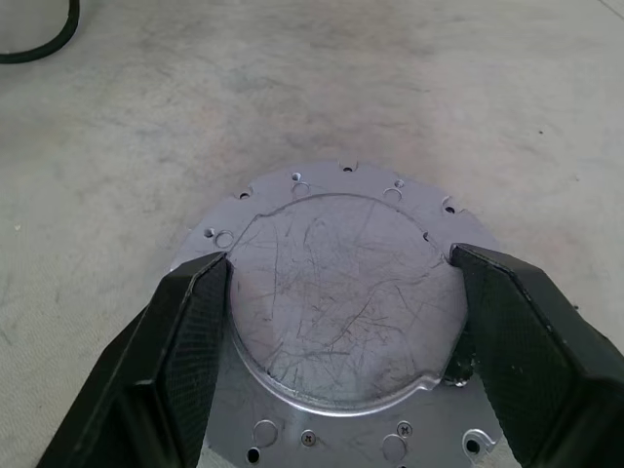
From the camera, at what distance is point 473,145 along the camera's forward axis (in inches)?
6.03

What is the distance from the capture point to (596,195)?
0.454ft

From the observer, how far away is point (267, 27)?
196mm

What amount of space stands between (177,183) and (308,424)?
0.320ft

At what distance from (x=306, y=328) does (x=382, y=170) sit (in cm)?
5.4

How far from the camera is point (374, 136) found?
156mm

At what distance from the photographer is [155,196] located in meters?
0.14

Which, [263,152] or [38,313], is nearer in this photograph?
[38,313]

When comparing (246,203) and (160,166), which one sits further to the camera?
(160,166)

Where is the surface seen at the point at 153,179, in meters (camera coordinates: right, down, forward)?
(-0.058, -0.021, 0.144)

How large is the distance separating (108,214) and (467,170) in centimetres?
13.2

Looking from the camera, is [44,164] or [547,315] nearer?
[547,315]

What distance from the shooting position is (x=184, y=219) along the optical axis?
13.4cm

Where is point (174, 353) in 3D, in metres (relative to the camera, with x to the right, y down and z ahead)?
(-0.022, 0.019, 0.062)

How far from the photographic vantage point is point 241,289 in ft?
0.32

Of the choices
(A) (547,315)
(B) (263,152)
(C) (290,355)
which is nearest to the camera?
(A) (547,315)

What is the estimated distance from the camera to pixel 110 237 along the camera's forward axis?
0.13m

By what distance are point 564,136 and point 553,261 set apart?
0.06m

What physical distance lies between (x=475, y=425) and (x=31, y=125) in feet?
0.63

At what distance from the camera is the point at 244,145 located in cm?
15.3

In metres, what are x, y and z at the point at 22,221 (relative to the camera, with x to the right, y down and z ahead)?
(-0.101, -0.005, 0.135)

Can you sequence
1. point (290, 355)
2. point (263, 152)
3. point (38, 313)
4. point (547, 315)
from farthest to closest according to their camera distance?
point (263, 152) → point (38, 313) → point (290, 355) → point (547, 315)

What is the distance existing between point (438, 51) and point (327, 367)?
6.46 inches
